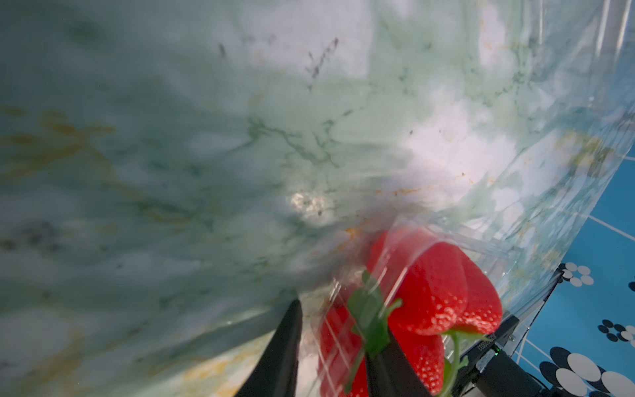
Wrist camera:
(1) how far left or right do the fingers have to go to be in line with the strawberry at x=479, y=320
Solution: That's 7.1 centimeters right.
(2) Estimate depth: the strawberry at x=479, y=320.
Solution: Around 10.5 centimeters.
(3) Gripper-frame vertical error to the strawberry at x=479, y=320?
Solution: 1.2 centimeters down in the wrist view.
